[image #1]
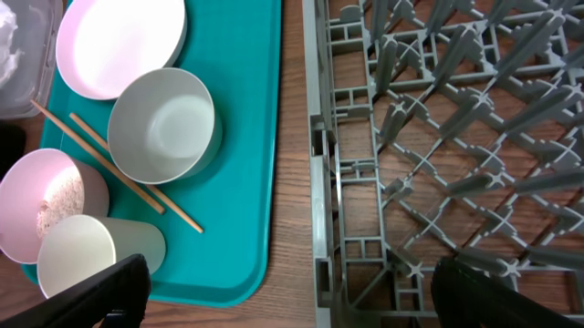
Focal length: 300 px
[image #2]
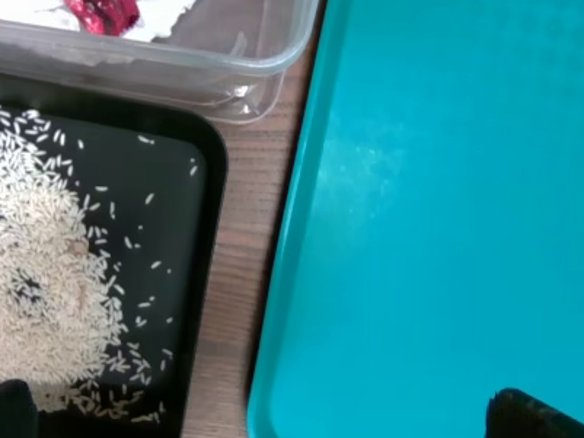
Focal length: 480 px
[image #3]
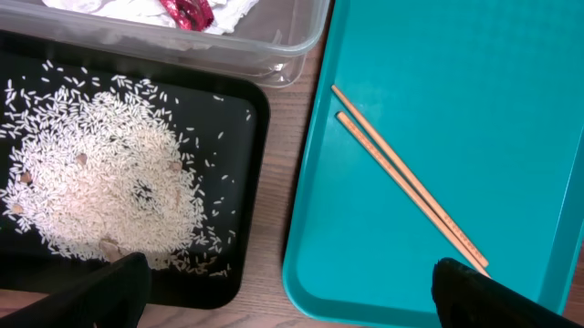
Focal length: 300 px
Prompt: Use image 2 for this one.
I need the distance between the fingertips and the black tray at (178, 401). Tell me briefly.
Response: Close to 19 cm.

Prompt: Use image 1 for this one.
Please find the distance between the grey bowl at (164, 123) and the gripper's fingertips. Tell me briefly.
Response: roughly 29 cm

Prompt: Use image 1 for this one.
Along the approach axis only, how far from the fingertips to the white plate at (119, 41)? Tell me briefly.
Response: Estimated 34 cm.

